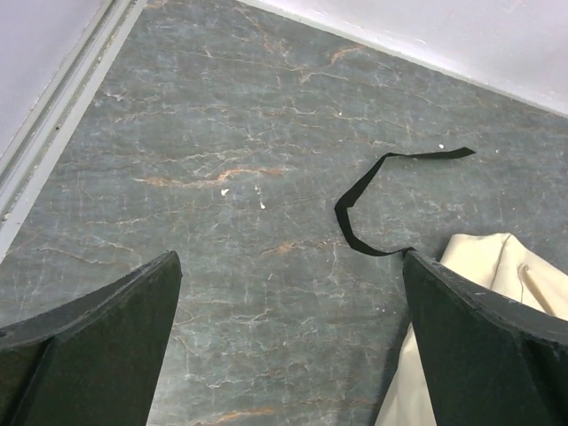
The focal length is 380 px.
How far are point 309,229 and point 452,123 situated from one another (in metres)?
0.30

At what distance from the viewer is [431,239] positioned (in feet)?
1.60

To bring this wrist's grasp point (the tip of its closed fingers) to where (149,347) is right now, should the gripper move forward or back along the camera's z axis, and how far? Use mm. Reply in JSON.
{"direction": "back", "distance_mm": 31}

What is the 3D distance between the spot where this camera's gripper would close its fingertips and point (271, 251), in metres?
0.29

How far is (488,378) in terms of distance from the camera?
0.08 meters

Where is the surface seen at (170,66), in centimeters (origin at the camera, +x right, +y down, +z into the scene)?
(-14.9, -19.4, 51.1)

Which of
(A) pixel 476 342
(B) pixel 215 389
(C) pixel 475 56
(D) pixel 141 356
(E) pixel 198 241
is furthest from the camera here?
(C) pixel 475 56

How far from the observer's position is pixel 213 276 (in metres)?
0.41

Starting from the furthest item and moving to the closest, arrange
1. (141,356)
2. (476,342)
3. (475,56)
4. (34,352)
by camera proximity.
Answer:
(475,56) > (141,356) > (476,342) > (34,352)

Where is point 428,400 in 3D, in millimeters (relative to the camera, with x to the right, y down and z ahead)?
(136, 177, 354)

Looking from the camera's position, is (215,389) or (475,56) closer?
(215,389)

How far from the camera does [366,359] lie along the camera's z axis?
1.344 ft

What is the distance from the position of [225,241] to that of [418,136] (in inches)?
12.66

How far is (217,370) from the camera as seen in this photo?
1.237 ft

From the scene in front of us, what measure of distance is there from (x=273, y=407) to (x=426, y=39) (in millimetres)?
575

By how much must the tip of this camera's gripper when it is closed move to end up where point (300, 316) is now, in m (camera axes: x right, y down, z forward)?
(0.015, 0.093, 0.265)

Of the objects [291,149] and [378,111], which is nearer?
[291,149]

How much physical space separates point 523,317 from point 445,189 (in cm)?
47.8

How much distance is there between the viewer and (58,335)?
0.07 metres

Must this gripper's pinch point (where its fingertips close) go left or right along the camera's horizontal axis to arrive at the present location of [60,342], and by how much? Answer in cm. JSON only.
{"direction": "left", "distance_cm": 4.6}

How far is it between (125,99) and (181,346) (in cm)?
30.2

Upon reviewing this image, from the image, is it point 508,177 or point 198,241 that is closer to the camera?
point 198,241

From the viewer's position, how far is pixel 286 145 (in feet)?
1.63

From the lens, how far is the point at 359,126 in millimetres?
536

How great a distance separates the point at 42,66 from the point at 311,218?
365mm

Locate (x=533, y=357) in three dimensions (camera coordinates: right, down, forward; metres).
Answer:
(0.045, 0.026, 0.067)

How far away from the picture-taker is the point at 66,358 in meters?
0.08
